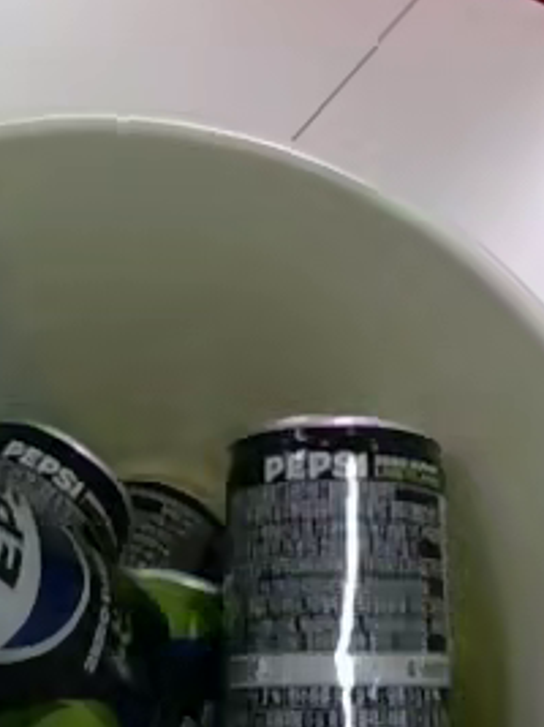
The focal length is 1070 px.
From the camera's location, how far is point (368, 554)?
0.774 ft

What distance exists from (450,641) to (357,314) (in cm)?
7.7

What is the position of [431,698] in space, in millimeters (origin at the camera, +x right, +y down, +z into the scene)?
(33, 69, 230)

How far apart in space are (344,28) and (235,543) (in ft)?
1.40

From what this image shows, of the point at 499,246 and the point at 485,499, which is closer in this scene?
the point at 485,499

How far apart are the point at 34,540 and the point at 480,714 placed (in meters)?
0.11

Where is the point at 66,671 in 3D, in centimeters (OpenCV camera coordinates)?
(-4.0, 6.0, 22.2)

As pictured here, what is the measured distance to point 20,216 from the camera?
0.25 meters

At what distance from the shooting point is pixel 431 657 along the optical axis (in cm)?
23.4

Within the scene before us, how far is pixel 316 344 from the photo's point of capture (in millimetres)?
272

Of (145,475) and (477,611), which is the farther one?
(145,475)

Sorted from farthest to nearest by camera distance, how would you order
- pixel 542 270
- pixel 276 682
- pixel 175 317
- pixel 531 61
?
pixel 531 61 > pixel 542 270 > pixel 175 317 > pixel 276 682

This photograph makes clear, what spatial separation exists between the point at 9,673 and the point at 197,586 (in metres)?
0.06

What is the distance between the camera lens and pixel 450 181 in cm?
55.7

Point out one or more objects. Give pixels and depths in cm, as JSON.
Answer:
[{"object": "black Pepsi can", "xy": [344, 684], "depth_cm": 22.6}]

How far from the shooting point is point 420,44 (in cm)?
60.8

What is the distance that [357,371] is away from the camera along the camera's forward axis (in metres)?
0.27

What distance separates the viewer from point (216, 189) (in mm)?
249
